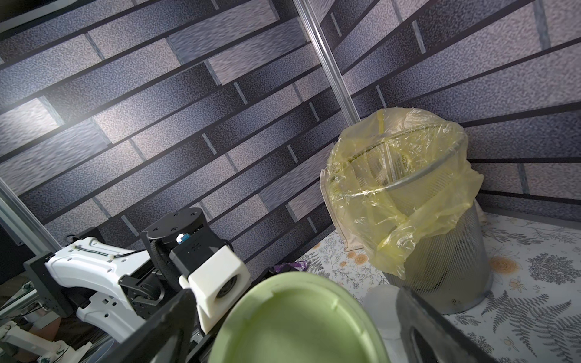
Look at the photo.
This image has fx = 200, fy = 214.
Q1. camera to the surface at (x=142, y=123) distance pls
A1. Roughly 60.5 centimetres.

Q2. Checking: how far is the surface at (x=418, y=66) from my camera right now?
A2. Roughly 51.4 centimetres.

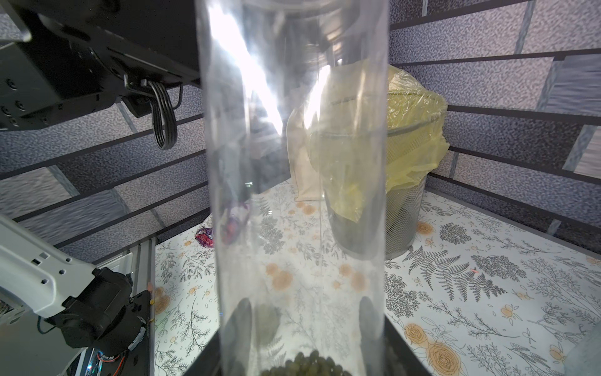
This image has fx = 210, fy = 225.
Q3. camera to the surface at (x=464, y=98) distance pls
A3. Roughly 47.9 centimetres.

Q4. Checking: how far is the surface at (x=95, y=156) from my camera right now?
A4. Roughly 51.1 centimetres.

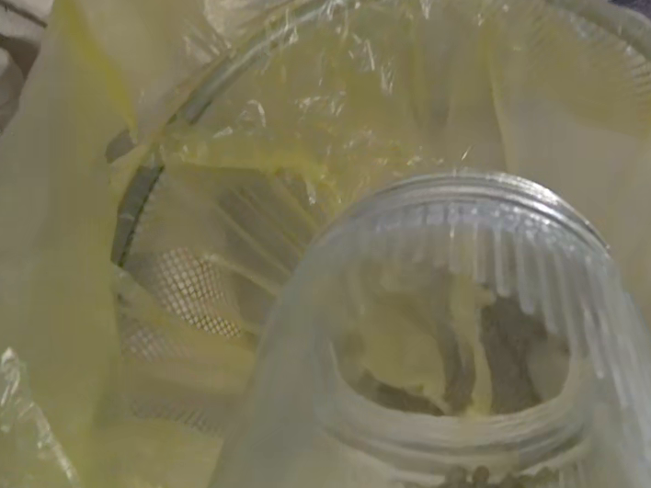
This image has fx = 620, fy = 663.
Q5. camera to the surface at (x=475, y=77) distance pls
A5. Roughly 24.8 centimetres.

Q6. Checking: how far is the surface at (x=105, y=256) from my camera right now?
A6. Roughly 22.2 centimetres.

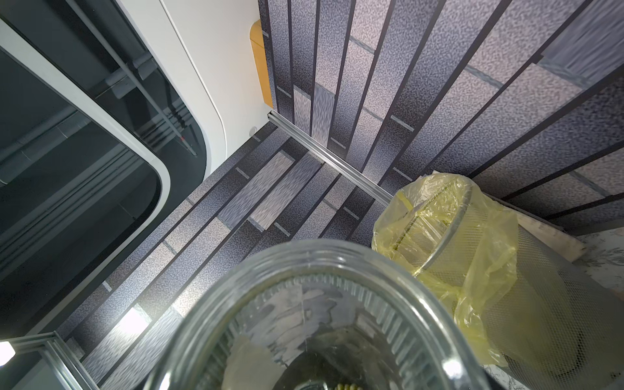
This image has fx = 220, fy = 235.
Q7. camera to the surface at (x=317, y=27) distance pls
A7. Roughly 55.8 centimetres.

Q8. Checking: how far is the surface at (x=102, y=152) from my camera right now?
A8. Roughly 165.4 centimetres.

